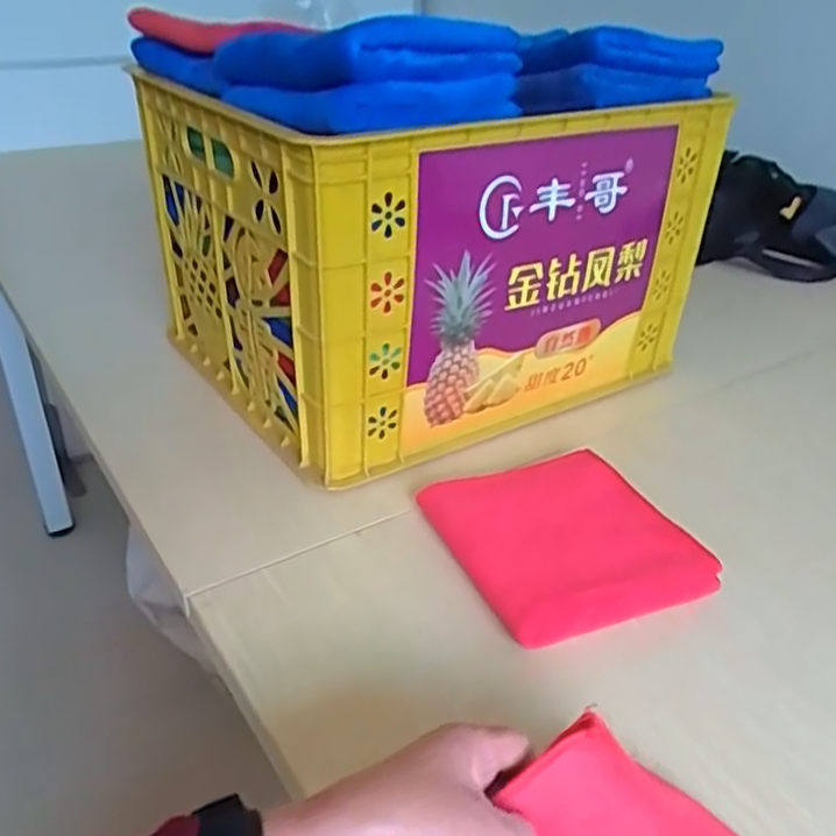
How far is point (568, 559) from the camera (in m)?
0.585
